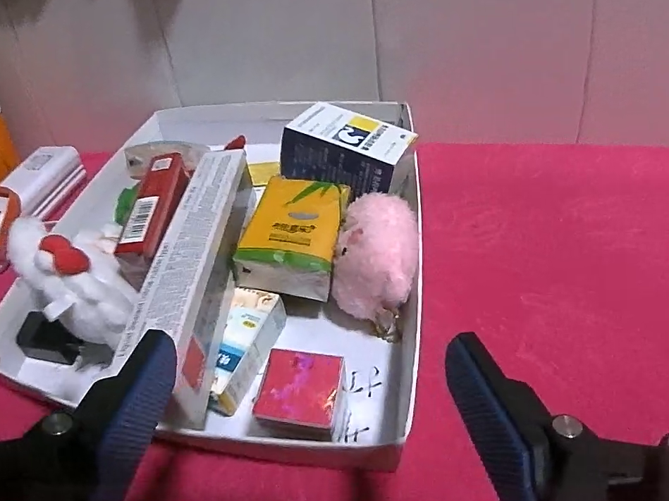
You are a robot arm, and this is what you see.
Question: For a robot that picked up the red cloth near [633, 298], which way would it carry it to reach the pink fluffy toy near [380, 256], left or right in the frame?
Answer: Left.

Question: To reach the yellow tissue pack near [292, 237], does the red cloth near [633, 298] need to go left or right, judging by the image?
Answer: Left.

Question: Which way must the long box near [196, 249] move to be centred horizontally in the photo, right or left?
Answer: Right.

